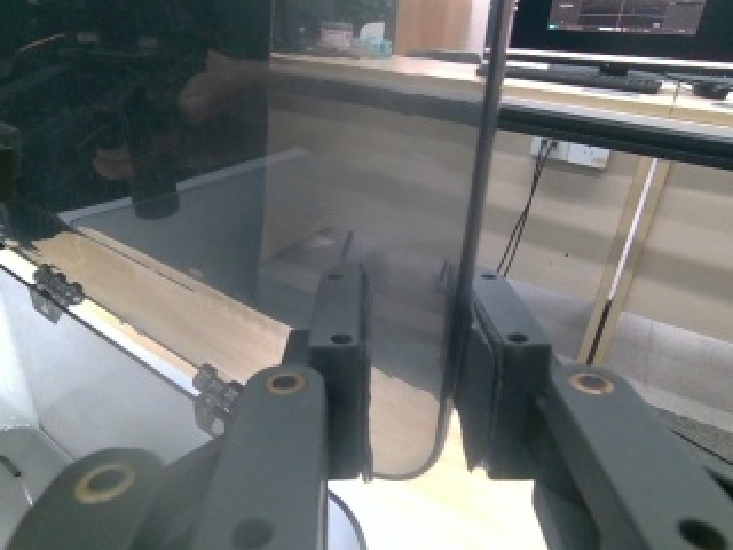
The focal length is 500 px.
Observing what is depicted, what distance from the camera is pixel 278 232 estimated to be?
5.21 inches

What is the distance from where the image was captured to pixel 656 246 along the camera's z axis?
1142 mm

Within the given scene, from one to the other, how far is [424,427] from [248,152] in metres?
0.081

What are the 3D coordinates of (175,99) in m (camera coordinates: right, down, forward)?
(-0.057, -0.052, 0.147)

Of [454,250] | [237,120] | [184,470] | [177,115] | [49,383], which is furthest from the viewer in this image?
[49,383]

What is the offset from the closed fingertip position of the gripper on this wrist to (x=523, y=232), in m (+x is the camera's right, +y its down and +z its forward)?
(0.393, -0.115, 1.163)

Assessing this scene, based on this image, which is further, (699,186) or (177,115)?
(699,186)

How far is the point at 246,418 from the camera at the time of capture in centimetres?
6.2

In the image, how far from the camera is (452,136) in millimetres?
82

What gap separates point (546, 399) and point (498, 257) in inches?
51.35

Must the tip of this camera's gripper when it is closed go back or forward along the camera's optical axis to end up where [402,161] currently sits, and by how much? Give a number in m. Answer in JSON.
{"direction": "back", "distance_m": 0.022}

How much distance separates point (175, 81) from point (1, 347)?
177 millimetres

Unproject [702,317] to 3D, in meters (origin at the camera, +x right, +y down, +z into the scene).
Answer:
(0.779, 0.098, 1.153)

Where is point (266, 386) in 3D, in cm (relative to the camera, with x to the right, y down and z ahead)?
(-1.4, 1.5, 6.9)

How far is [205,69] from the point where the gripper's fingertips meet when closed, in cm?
8.0

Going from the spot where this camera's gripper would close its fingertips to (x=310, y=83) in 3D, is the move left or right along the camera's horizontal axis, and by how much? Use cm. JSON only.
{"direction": "left", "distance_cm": 1.9}

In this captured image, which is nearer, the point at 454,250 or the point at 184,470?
the point at 184,470

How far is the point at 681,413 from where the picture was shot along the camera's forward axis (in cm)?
130.9

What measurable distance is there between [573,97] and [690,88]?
39.3cm

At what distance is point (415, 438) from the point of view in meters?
0.111

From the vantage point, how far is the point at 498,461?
3.20 inches

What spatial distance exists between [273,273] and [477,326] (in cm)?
7.1

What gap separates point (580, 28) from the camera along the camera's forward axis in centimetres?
135.4

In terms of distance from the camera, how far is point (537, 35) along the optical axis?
55.98 inches

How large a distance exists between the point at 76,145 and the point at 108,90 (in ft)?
0.100

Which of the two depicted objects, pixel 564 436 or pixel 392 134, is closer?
pixel 564 436

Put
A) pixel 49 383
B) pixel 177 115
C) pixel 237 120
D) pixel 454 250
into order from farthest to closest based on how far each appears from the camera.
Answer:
pixel 49 383 → pixel 177 115 → pixel 237 120 → pixel 454 250
